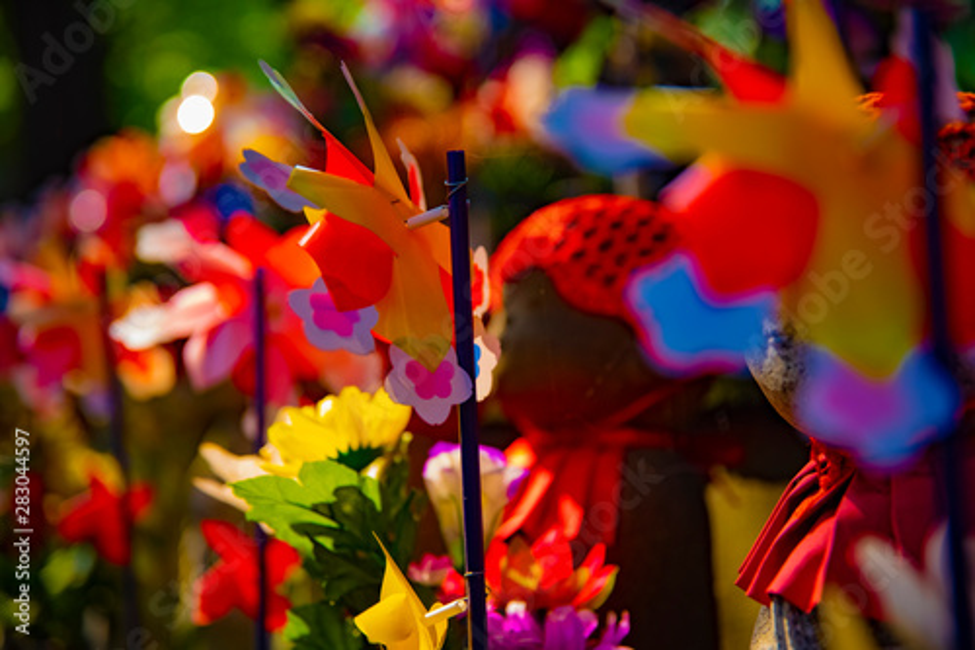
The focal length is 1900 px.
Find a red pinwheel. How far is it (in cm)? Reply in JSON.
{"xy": [240, 576], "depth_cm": 124.9}
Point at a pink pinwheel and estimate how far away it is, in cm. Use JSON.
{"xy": [231, 305], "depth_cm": 125.4}
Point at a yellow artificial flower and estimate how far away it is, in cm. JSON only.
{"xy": [334, 432], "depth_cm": 108.2}
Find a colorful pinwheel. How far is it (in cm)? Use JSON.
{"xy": [375, 258], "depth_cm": 96.2}
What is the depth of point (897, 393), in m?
0.819
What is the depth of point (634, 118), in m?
0.823
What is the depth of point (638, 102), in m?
0.827
